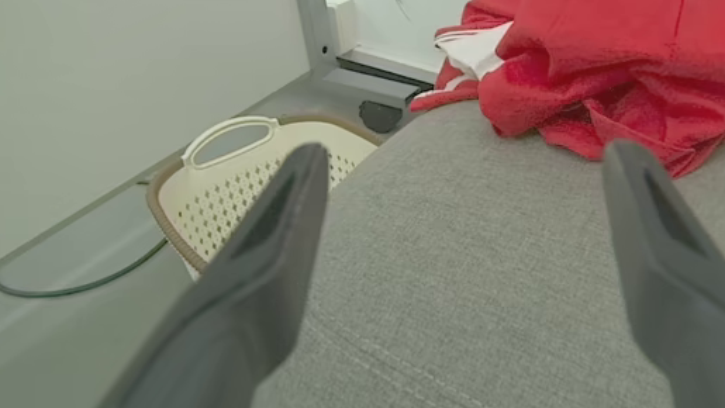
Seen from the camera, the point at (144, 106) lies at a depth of 856 mm.
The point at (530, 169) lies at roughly 345 mm from the camera.
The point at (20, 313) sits 872 mm from the camera.
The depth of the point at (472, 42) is 420 mm.
